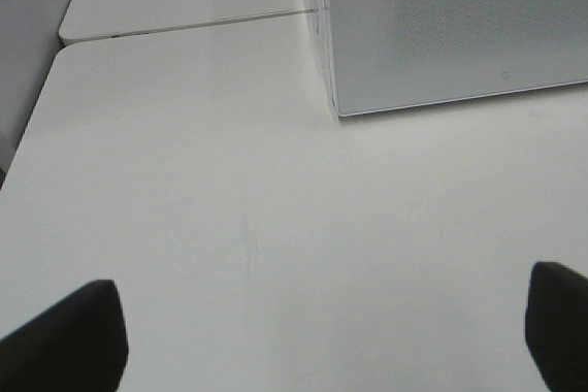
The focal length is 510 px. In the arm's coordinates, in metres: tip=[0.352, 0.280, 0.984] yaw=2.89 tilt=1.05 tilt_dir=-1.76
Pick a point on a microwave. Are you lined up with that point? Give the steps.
Microwave: at (416, 30)
Going straight down, the gripper lands: below the image
Offset right in the image ≈ 0.067 m
Offset up in the image ≈ 0.348 m
Image right, in the arm's axes = (cos(yaw), sin(yaw)) = (cos(2.89), sin(2.89)) = (-0.969, 0.249)
Image up, in the arm's axes = (-sin(yaw), cos(yaw)) = (-0.249, -0.969)
Move = offset right × image right + offset up × image up = 0.067 × (-0.969, 0.249) + 0.348 × (-0.249, -0.969) = (-0.152, -0.321) m
Goal = tip + move = (0.352, 0.280) + (-0.152, -0.321) = (0.200, -0.041) m
Distance to move = √((-0.152)² + (-0.321)²) = 0.355 m
Lined up (within 0.02 m)? 0.355 ≥ 0.02, so no
